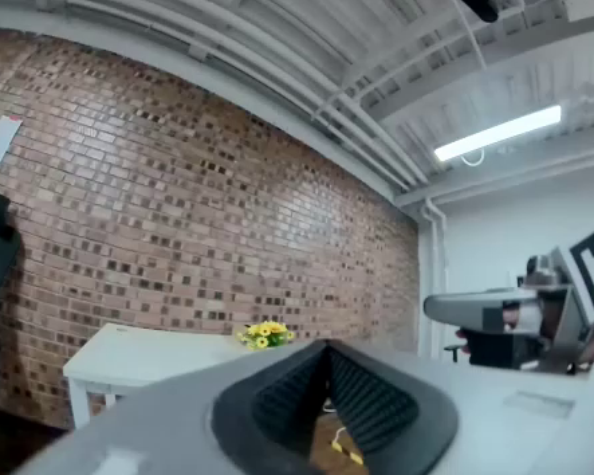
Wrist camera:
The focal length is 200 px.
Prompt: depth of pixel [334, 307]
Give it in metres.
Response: 1.60

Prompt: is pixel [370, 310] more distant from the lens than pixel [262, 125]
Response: Yep

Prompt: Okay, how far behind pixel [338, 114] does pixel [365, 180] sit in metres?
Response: 0.68

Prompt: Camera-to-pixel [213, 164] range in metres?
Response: 1.21

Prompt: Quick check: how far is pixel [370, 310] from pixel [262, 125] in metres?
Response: 1.94

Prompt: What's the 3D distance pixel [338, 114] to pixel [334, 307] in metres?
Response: 1.60

